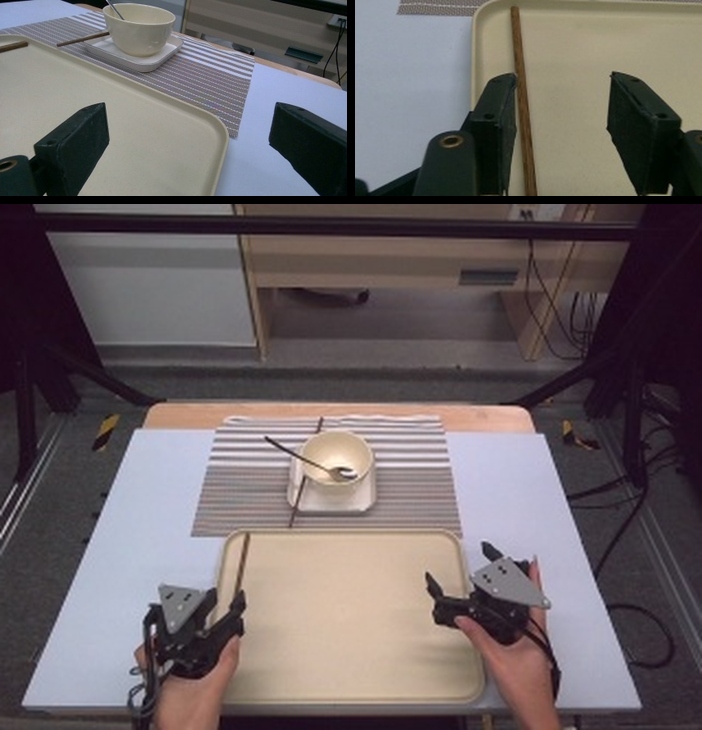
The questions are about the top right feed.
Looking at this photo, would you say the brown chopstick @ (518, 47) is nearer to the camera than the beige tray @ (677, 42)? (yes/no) Yes
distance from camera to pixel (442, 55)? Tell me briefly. I'd estimate 20.1 centimetres.
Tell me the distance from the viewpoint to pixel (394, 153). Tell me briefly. About 15.5 centimetres.
